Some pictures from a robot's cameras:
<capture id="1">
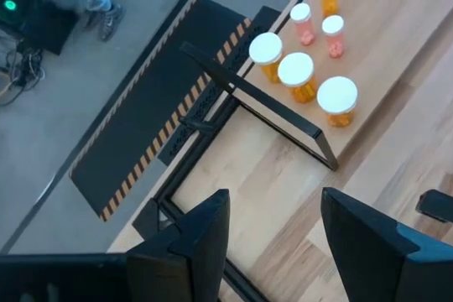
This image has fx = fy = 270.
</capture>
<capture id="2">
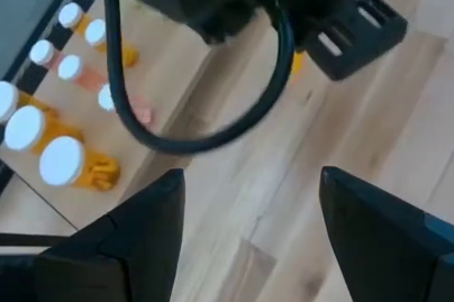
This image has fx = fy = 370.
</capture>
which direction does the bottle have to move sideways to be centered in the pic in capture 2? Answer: Right
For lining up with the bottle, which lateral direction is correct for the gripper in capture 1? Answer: Right
